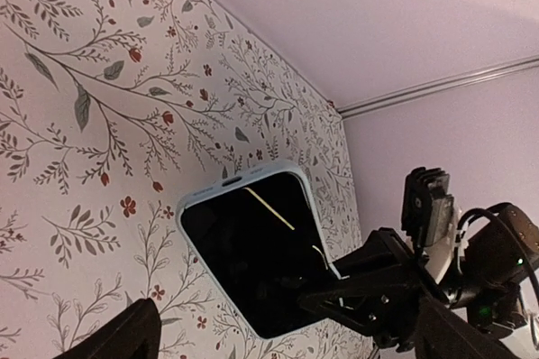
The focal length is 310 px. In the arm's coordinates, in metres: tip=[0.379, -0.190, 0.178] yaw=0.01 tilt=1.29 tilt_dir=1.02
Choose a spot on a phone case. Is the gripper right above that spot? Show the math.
Phone case: at (241, 179)
Spot straight below the gripper: (70, 295)
Gap right in the picture ≈ 0.020 m
Gap up in the picture ≈ 0.070 m
Picture right, in the arm's axes = (cos(yaw), sin(yaw)) = (cos(0.01), sin(0.01)) = (1.000, 0.010)
Picture up, in the arm's axes = (-sin(yaw), cos(yaw)) = (-0.010, 1.000)
Move = gap right · picture right + gap up · picture up = 0.020 · (1.000, 0.010) + 0.070 · (-0.010, 1.000) = (0.019, 0.070) m
Target = tip + move = (0.379, -0.190) + (0.019, 0.070) = (0.398, -0.120) m
Length of the move = √(0.019² + 0.070²) = 0.073 m
Lined up (within 0.02 m)? 0.073 ≥ 0.02, so no
